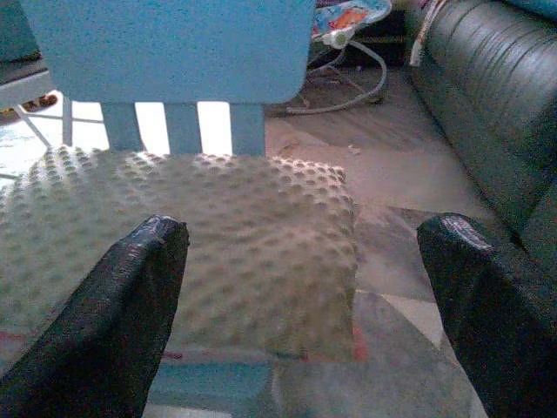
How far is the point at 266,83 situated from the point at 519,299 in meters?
0.42

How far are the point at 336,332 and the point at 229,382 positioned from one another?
0.416 ft

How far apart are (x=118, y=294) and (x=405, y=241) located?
34.77 inches

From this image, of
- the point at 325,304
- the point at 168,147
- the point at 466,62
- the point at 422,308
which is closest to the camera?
the point at 325,304

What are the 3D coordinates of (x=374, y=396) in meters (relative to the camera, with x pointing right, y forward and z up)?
(0.160, 0.596, -0.321)

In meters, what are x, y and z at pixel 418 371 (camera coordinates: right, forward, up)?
(0.246, 0.628, -0.294)

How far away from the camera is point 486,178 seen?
88.8 cm

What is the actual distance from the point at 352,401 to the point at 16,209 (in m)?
0.56

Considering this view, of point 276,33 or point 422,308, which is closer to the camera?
point 276,33

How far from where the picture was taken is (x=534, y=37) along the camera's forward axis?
28.18 inches

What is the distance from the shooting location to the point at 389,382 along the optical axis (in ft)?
2.01

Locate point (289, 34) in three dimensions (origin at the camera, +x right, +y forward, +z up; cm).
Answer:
(1.1, 41.1, 20.0)

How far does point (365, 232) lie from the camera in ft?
2.97

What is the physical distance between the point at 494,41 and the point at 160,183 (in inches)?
33.24

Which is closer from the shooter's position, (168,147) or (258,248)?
(258,248)

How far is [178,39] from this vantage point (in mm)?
426

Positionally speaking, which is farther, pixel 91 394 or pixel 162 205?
pixel 162 205

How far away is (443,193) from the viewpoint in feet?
3.32

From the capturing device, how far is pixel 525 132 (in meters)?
0.68

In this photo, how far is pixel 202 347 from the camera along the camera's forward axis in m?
0.28

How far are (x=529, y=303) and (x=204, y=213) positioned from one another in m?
0.30

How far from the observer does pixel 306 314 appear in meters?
0.28

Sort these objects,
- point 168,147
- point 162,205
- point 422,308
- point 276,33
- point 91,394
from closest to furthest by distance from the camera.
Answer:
point 91,394 < point 162,205 < point 276,33 < point 168,147 < point 422,308
